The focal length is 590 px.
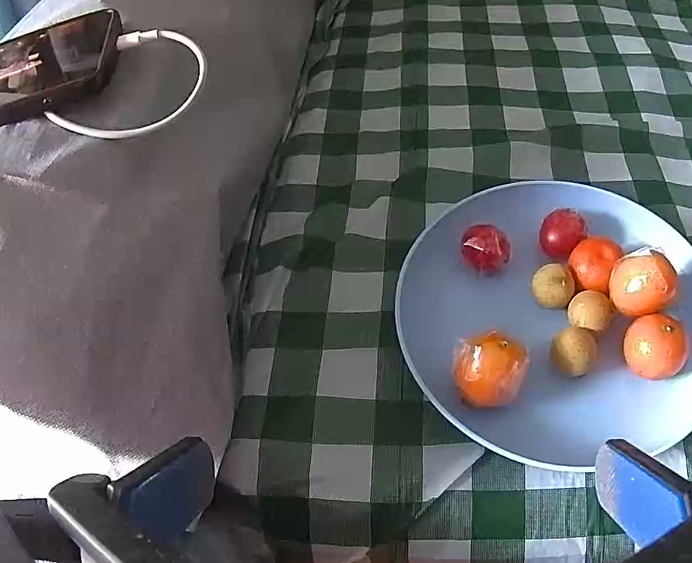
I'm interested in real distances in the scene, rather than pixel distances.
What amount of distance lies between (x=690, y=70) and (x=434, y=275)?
351 mm

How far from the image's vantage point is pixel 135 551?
0.073 metres

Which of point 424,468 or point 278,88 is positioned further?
point 278,88

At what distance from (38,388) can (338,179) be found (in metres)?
0.268

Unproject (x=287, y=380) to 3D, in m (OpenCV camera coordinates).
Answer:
(-0.033, 0.056, 0.328)

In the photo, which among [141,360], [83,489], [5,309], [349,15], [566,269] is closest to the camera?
[83,489]

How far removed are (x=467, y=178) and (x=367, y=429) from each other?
0.633ft

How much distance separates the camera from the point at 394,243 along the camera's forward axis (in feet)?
1.244

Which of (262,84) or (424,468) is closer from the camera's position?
(424,468)

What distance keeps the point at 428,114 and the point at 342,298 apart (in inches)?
7.37

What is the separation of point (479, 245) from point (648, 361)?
120mm

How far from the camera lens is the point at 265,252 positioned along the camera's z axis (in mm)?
385

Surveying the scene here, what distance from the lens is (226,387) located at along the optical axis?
29.0 cm

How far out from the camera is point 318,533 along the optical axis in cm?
28.7

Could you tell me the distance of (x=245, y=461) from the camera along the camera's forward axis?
0.990ft

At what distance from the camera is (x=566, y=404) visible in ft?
0.969

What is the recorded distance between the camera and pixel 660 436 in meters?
0.264

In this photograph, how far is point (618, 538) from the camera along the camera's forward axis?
25.8 cm

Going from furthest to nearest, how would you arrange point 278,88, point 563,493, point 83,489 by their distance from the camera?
point 278,88
point 563,493
point 83,489

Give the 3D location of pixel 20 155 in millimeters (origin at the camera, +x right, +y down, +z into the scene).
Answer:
(-160, -62, 251)

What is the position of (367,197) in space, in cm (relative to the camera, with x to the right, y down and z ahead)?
(1.4, -5.9, 40.6)

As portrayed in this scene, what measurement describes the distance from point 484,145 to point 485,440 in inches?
9.38
